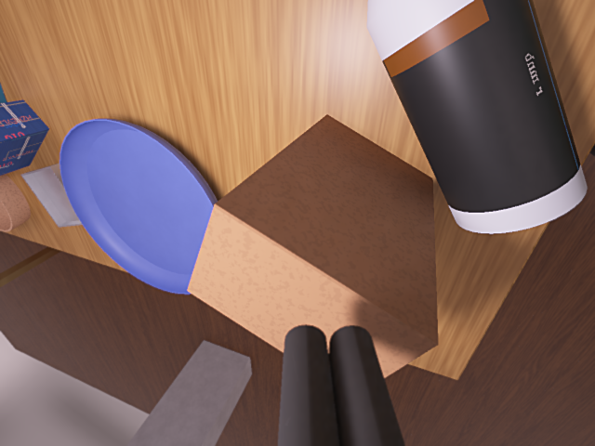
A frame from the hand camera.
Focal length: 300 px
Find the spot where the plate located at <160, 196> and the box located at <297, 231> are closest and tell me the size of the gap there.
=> 0.09 metres
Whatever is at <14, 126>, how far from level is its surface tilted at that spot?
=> 90°
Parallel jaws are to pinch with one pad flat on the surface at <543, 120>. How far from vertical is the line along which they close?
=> 38°
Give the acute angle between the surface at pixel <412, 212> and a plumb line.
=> 0°
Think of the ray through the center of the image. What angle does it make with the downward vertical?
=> 38°
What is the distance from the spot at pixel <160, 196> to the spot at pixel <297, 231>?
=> 0.28 metres
